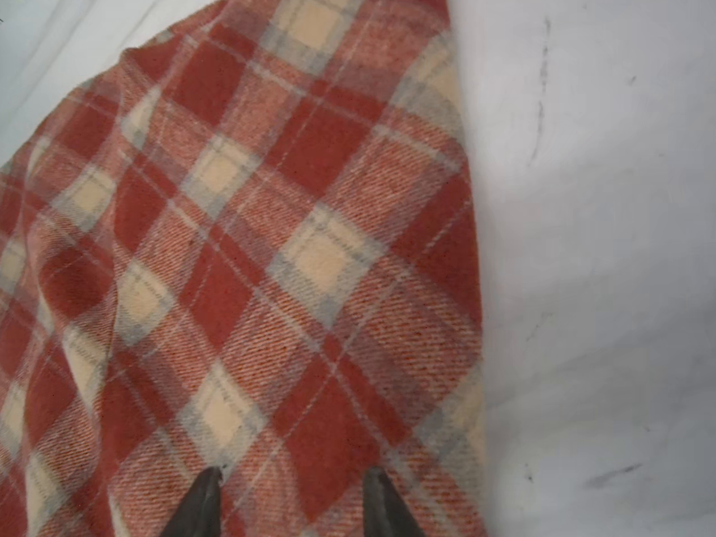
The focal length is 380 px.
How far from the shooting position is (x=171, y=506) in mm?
171

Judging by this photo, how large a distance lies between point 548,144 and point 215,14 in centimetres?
21.7

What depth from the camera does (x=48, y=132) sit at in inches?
11.85

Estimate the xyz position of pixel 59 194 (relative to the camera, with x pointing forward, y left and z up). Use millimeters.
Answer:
(269, 239, 56)

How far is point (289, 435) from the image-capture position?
16.0cm

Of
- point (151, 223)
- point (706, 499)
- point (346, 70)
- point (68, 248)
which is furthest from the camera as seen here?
point (68, 248)

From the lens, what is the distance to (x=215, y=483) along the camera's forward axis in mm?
84

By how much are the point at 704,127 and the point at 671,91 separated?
0.053ft

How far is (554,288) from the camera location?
0.511 ft

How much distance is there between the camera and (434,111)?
0.173 metres

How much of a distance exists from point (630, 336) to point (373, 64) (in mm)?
147

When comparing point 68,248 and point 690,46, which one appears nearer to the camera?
point 690,46

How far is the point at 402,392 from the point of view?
0.152 m

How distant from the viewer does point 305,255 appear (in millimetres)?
175

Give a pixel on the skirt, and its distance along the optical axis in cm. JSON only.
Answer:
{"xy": [231, 285], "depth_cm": 18.9}

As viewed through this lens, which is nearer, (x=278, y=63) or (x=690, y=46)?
(x=690, y=46)

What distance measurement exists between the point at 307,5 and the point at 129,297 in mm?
188

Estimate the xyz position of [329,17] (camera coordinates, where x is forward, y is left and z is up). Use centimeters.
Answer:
(20.2, 1.7, 12.4)
